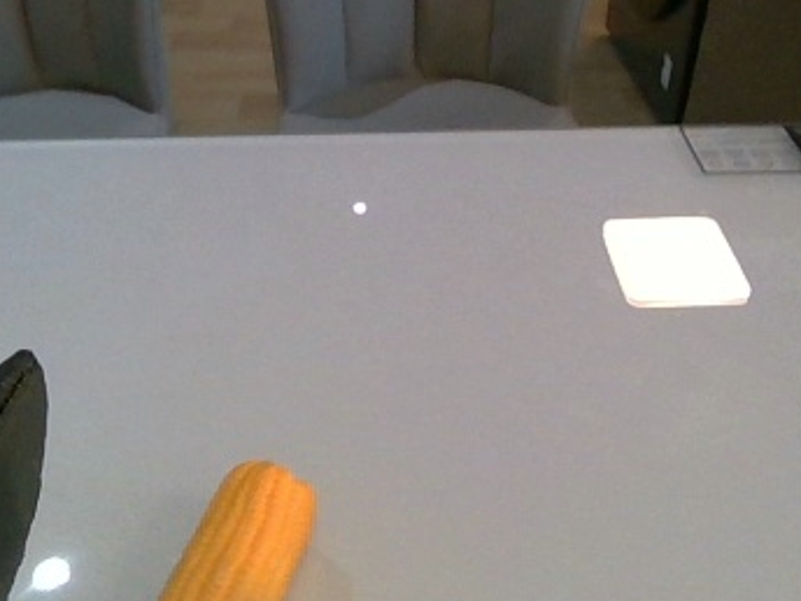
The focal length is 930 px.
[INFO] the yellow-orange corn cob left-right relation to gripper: left
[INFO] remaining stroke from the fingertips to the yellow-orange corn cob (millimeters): 176
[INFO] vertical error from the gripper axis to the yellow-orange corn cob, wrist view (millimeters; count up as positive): -276
